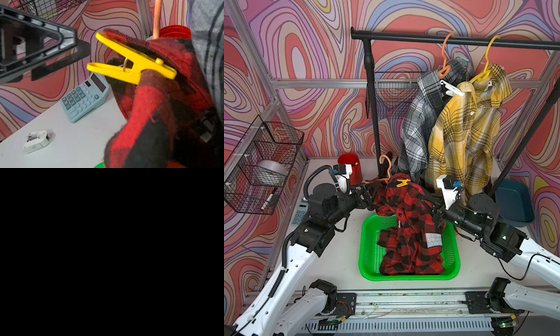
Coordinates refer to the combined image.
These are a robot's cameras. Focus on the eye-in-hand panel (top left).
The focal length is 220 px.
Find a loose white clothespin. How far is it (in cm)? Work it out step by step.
Location: (36, 140)
Opposite edges: (24, 145), (50, 135)
Size in the image = √((50 - 24)² + (145 - 135)²) = 28 px
Actual size ≈ 6.8 cm
Depth = focal length · actual size / size in the image = 220 · 6.8 / 28 = 53.4 cm
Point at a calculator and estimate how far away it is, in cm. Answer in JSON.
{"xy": [84, 96], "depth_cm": 66.7}
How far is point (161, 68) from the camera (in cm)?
14.6
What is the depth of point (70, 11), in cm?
72.7
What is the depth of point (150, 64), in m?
0.147
